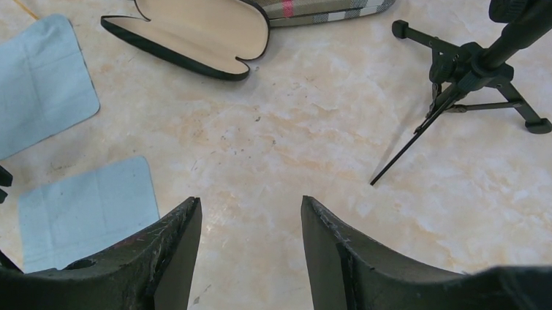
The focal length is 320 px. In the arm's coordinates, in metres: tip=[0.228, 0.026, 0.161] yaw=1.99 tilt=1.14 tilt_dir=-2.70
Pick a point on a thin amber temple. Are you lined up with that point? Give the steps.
Thin amber temple: at (17, 1)
Where the gripper would land if it went straight down: (263, 227)
Offset right in the picture ≈ -0.299 m
Offset up in the picture ≈ 0.272 m
Picture right, in the arm's axes = (cos(yaw), sin(yaw)) = (cos(1.99), sin(1.99)) = (-0.407, 0.913)
Picture up, in the arm's axes = (-sin(yaw), cos(yaw)) = (-0.913, -0.407)
Move = offset right × picture right + offset up × picture up = -0.299 × (-0.407, 0.913) + 0.272 × (-0.913, -0.407) = (-0.127, -0.384) m
Target = tip + move = (0.228, 0.026) + (-0.127, -0.384) = (0.101, -0.358) m
Length of the move = √((-0.127)² + (-0.384)²) = 0.404 m
Lined up (within 0.02 m)? 0.404 ≥ 0.02, so no
